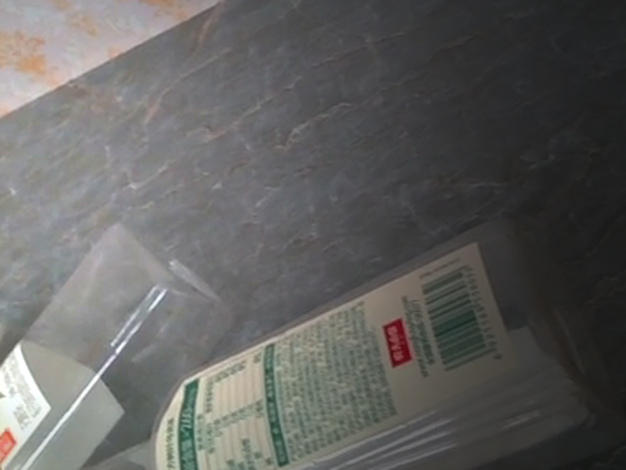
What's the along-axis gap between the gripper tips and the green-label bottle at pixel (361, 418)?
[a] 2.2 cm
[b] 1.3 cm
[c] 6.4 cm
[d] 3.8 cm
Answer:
c
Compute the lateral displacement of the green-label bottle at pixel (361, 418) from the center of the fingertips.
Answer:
right: 0.7 cm
